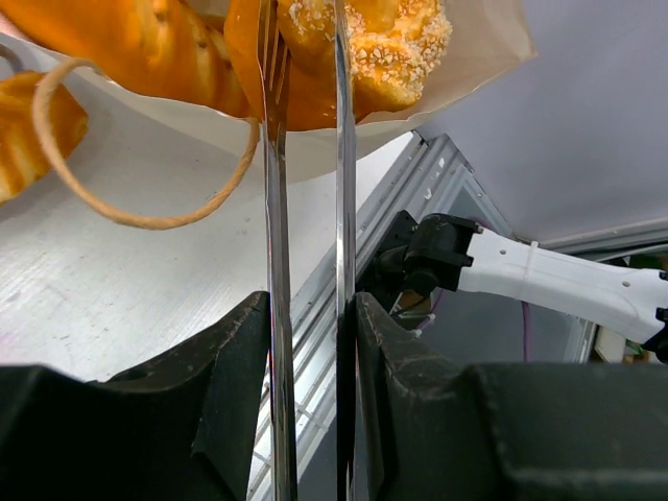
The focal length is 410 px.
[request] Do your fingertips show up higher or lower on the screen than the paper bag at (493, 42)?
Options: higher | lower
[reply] lower
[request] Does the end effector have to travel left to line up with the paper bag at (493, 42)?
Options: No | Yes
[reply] No
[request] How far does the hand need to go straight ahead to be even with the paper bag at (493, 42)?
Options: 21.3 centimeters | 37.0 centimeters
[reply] 21.3 centimeters
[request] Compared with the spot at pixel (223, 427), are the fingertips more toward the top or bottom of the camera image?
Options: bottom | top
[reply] top
